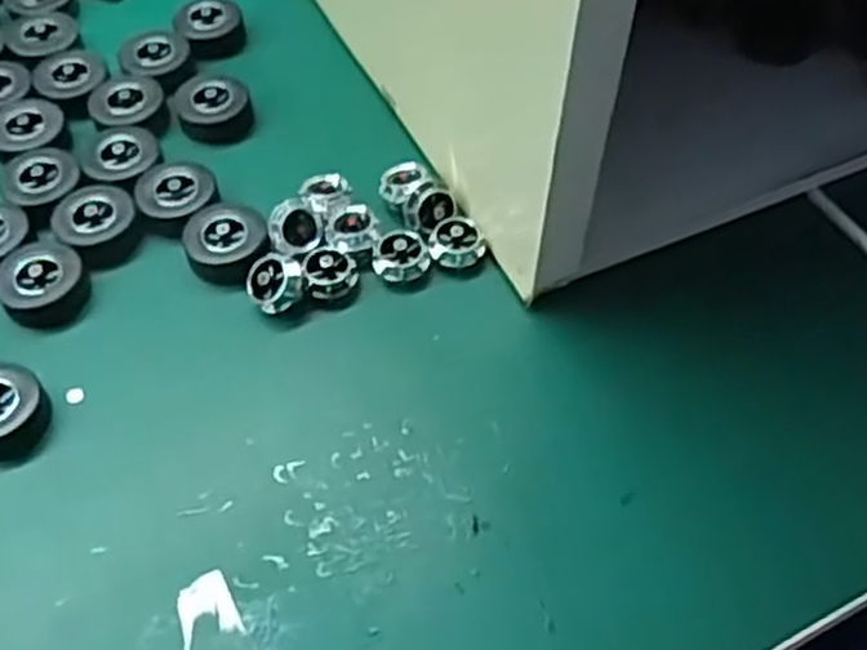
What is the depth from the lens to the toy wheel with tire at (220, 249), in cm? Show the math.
Opposite edges: (182, 244), (270, 244)
Physical size across the view ≈ 3.9 cm
Size in pixels = 270 − 182 = 88 px
Focal length ≈ 920 px
Depth = focal length × physical size ÷ size in pixels = 920 × 3.9 ÷ 88 = 40.8 cm
